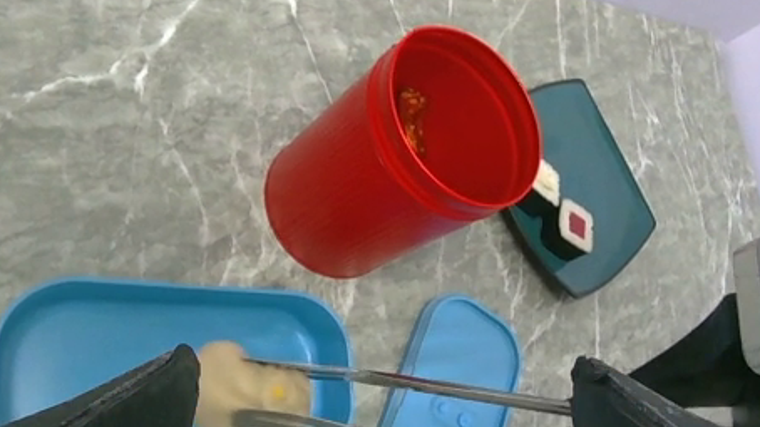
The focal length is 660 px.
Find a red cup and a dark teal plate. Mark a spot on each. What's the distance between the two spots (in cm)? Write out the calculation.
Red cup: pixel (352, 198), depth ≈ 36.7 cm
Dark teal plate: pixel (598, 181), depth ≈ 63.7 cm
Offset across the image ≈ 22.3 cm
Depth offset = 63.7 − 36.7 = 27.0 cm
Total distance = √(offset across the image² + depth offset²) = √(22.3² + 27.0²) = 35.0 cm
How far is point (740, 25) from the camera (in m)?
0.891
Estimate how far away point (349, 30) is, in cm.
51.8
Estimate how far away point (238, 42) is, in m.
0.458
